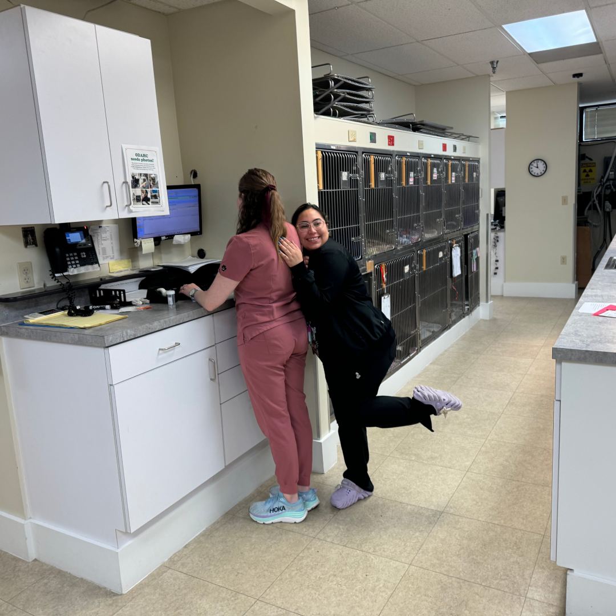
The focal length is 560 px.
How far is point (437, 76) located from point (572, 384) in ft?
15.7

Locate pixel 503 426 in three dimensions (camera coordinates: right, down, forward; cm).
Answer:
(123, 74, 354)

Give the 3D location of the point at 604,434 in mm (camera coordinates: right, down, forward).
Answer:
(924, 395, 1754)

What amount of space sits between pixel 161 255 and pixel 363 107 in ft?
5.29

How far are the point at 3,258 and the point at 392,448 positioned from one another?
227cm

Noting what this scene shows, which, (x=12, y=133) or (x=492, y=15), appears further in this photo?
(x=492, y=15)

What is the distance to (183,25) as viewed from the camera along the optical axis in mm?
3000

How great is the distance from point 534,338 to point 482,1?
125 inches

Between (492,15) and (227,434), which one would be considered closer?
(227,434)

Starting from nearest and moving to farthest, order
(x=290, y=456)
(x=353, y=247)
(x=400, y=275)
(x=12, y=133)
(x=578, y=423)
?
(x=578, y=423) → (x=12, y=133) → (x=290, y=456) → (x=353, y=247) → (x=400, y=275)

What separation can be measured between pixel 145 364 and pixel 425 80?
193 inches

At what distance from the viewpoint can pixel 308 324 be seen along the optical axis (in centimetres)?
261

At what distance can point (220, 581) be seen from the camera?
2225 millimetres

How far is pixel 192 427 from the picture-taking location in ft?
7.96

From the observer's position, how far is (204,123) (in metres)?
3.04

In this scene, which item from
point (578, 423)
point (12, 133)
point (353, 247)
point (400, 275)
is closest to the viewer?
point (578, 423)

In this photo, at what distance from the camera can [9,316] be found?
2291 mm

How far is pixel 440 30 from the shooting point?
13.5 ft

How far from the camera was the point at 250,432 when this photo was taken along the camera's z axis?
2775mm

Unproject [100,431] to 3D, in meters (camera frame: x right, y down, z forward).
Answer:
(-0.78, 0.47, 2.12)

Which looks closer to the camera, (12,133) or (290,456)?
(12,133)

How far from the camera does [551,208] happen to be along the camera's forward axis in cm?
723

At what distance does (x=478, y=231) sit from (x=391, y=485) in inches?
157
